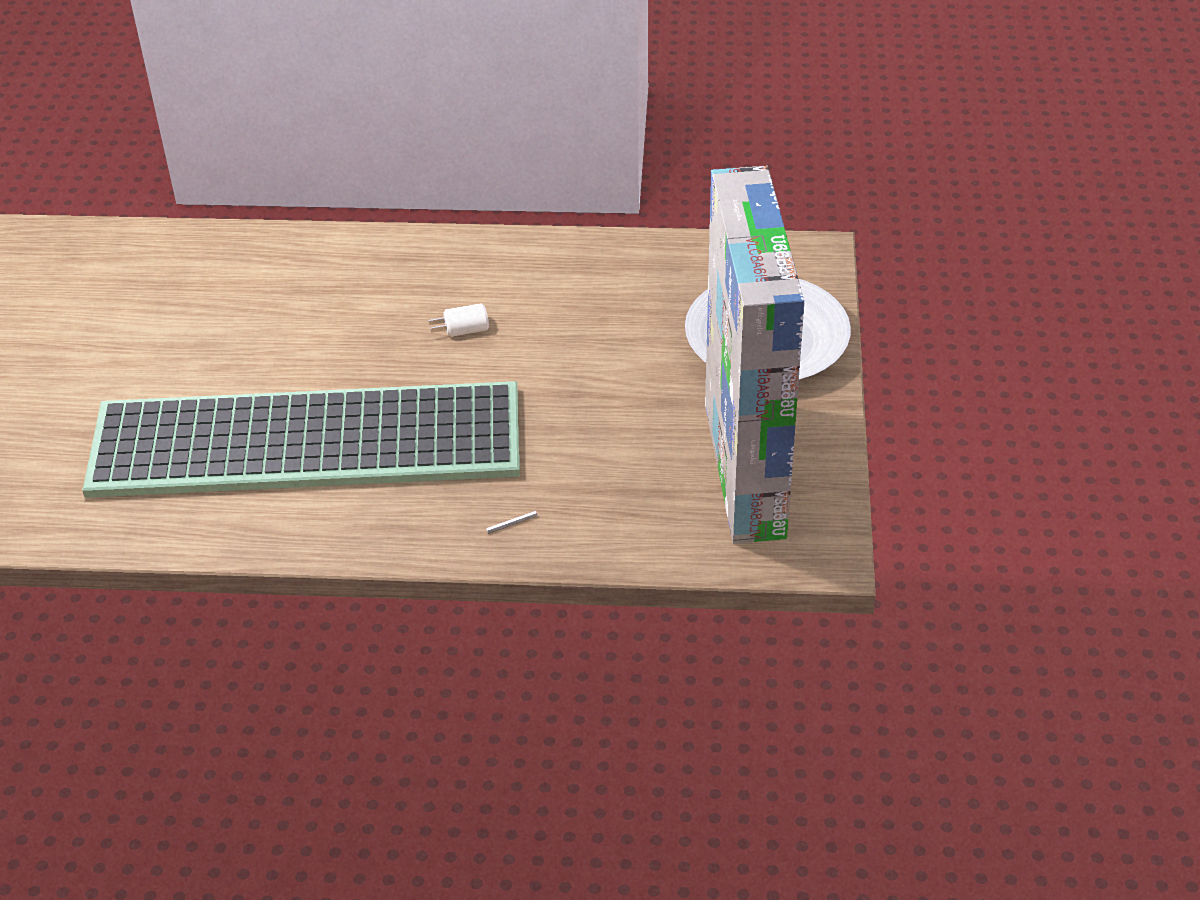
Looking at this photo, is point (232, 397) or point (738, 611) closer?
point (232, 397)

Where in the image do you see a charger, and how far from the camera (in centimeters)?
[462, 320], 200.2 centimeters

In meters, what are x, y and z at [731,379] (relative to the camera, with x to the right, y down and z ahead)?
(0.120, -0.064, 1.700)

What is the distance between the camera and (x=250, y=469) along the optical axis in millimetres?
1856

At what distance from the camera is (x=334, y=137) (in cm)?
334.2

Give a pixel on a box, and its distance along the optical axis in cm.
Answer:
(752,352), 162.0 cm

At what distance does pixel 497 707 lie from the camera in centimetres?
262.8

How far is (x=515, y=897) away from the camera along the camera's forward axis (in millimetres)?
2410

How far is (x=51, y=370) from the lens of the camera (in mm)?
1992

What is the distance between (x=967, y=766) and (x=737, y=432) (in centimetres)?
103.3

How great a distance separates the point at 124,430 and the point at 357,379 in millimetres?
246

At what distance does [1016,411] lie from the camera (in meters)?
3.034

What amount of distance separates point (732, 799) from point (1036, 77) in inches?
72.67

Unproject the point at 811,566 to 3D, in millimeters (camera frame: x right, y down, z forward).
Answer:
(201, 111, 1771)

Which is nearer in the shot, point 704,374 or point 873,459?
point 704,374

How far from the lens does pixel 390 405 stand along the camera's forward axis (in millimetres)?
1918

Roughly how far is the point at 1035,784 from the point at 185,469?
4.187 feet

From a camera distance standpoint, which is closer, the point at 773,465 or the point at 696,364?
the point at 773,465

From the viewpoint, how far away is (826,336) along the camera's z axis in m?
1.990
